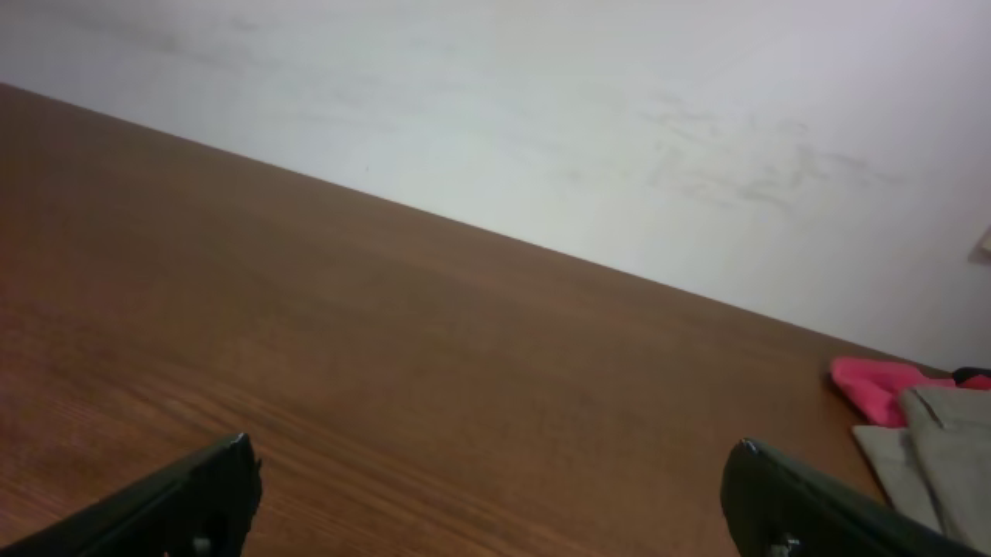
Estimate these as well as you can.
**Does the TCP fall short of the khaki cloth at [945, 463] after 49 cm along its heading?
(A) No
(B) Yes**
A

**Exercise: find the lateral displacement from the fingertips to the khaki cloth at [945, 463].
(A) left: 33.4 cm
(B) right: 33.4 cm**
B

**To center the gripper's aim on the khaki cloth at [945, 463], which vertical direction in the camera picture?
(A) down
(B) up**
A

